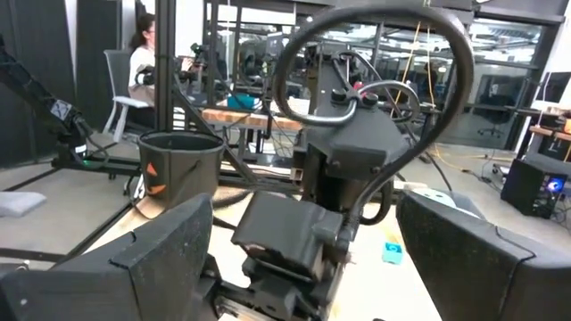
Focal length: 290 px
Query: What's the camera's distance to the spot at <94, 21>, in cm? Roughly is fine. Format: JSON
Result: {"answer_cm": 312}
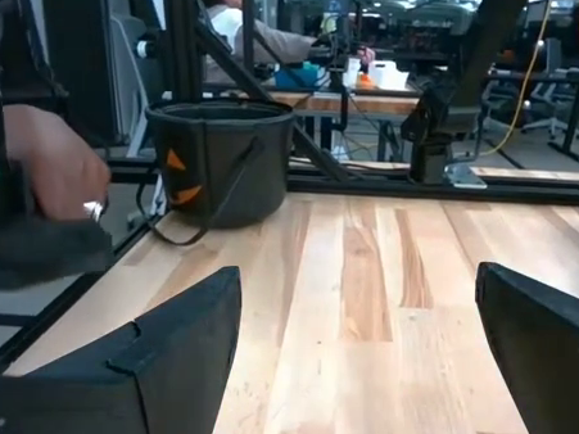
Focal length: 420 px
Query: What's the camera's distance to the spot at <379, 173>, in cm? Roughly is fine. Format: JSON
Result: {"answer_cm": 67}
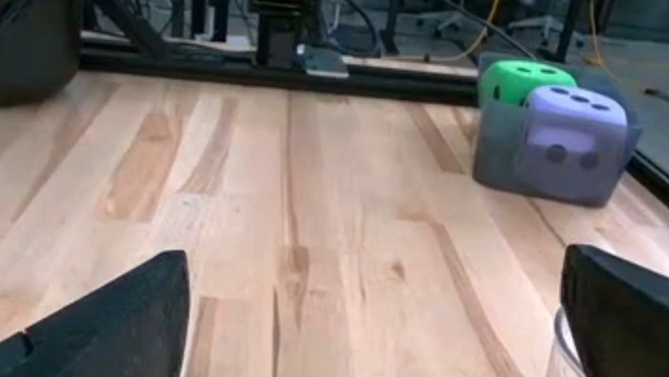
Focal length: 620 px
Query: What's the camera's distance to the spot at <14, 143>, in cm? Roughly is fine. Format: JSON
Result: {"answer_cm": 52}
